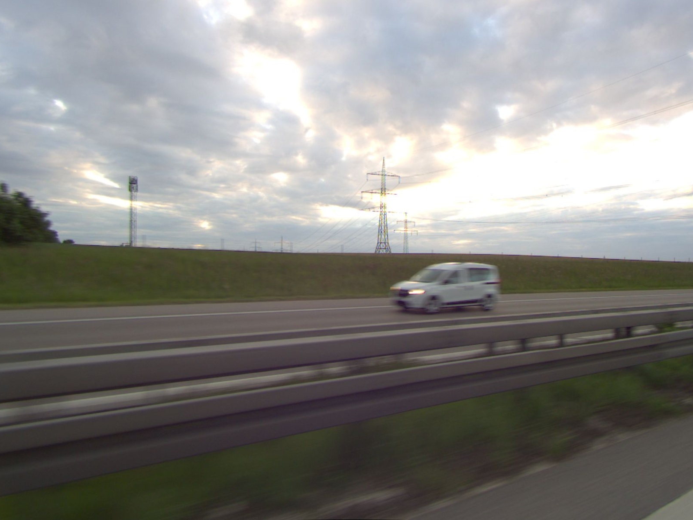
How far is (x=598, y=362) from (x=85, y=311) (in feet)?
47.1

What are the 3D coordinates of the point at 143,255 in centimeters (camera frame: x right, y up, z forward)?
(-1202, 27, 2548)

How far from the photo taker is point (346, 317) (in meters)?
13.6

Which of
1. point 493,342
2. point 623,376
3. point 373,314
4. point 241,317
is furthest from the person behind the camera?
point 373,314

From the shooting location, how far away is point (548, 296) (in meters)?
23.9

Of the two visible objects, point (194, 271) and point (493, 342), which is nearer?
point (493, 342)

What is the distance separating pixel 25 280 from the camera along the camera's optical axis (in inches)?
733

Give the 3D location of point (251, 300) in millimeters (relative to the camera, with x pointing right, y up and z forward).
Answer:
(-3948, -1640, 17889)

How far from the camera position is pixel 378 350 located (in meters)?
3.33

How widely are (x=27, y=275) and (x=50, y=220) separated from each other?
846 centimetres

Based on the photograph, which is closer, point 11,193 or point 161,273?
point 161,273

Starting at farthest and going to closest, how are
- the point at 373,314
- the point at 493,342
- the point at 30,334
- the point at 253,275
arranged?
the point at 253,275 > the point at 373,314 > the point at 30,334 > the point at 493,342

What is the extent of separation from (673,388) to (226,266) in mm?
21800

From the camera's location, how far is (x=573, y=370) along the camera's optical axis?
13.6 ft

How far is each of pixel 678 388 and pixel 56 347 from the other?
1034 centimetres

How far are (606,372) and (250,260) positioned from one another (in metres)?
23.1

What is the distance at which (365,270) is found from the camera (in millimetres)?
29483

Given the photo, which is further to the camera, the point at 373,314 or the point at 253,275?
the point at 253,275

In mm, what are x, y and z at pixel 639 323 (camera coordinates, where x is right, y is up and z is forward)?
(3696, -775, 5302)

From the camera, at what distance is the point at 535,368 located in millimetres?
3931

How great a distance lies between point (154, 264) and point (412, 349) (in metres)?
22.6

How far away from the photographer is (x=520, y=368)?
3.88 m

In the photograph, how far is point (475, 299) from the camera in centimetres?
1608
